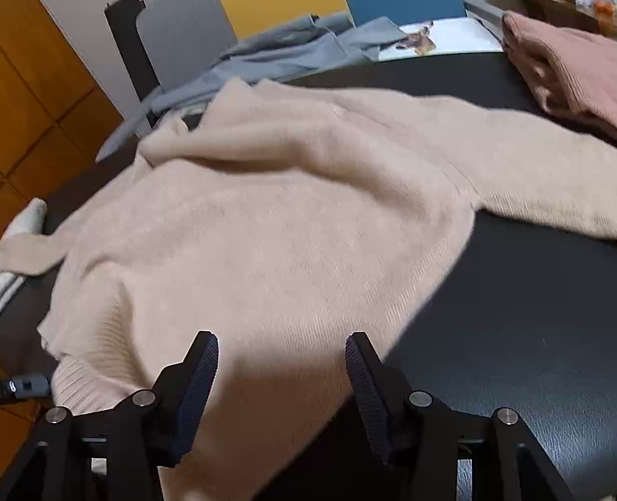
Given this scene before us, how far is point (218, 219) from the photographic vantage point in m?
0.245

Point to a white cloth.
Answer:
[2,288]

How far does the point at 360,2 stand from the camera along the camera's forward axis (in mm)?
711

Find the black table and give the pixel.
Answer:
(557, 331)

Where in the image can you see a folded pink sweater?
(593, 75)

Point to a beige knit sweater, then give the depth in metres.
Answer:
(281, 216), 0.234 metres

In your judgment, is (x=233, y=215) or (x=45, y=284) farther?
(x=45, y=284)

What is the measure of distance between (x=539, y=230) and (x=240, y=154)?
0.845 ft

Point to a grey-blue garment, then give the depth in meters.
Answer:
[281,50], 0.753 meters

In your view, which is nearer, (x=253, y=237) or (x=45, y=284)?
(x=253, y=237)

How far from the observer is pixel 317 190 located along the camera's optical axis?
24.2 centimetres

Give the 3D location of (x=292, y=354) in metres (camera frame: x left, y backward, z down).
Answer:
(0.008, -0.165, 0.058)

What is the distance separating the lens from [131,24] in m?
0.863

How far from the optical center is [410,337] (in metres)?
0.165

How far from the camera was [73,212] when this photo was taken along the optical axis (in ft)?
1.625

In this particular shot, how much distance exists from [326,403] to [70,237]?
1.661 ft

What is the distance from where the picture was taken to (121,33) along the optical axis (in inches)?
34.78

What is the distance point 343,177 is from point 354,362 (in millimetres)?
166

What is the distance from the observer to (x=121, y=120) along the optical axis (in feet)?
4.491

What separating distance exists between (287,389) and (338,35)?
36.04 inches

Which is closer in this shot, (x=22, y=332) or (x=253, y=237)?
(x=253, y=237)

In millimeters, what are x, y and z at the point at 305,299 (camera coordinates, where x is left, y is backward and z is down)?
(1, -186, 29)
